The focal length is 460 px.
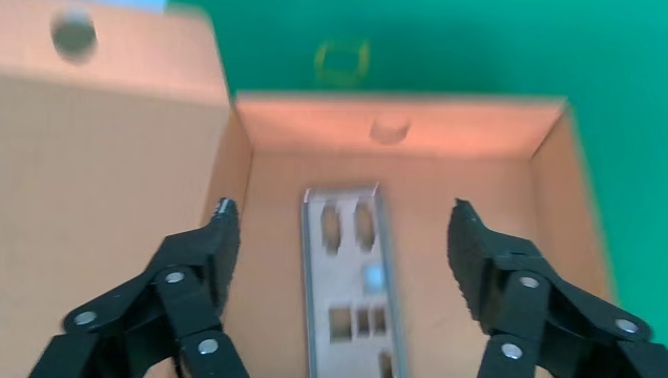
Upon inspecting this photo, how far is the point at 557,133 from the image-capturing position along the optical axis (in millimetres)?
236

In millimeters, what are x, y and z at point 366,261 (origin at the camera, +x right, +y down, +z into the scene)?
(16, 37, 232)

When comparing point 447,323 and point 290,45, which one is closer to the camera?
point 447,323

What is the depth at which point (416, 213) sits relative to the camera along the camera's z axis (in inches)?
9.67

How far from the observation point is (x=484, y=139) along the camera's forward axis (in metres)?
0.246

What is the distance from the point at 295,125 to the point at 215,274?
132 millimetres

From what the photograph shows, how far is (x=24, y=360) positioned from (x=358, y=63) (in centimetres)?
24.3

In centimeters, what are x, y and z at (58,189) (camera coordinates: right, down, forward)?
(-12.9, 0.0, 20.9)

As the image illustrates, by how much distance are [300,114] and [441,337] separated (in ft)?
0.427

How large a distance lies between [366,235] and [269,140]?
0.244 feet

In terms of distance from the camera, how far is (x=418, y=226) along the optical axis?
0.243 metres

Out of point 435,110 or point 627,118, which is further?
point 627,118

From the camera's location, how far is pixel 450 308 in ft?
0.736

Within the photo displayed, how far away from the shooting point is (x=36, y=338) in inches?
7.22

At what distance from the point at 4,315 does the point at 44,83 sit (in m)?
0.116

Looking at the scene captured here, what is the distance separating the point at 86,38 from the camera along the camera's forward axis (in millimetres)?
228

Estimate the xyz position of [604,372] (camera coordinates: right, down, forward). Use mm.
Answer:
(60, 41, 102)

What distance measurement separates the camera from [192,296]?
0.342 ft

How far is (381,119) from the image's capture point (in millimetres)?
236

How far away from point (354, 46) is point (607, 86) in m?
0.163

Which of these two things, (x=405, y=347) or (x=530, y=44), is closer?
(x=405, y=347)
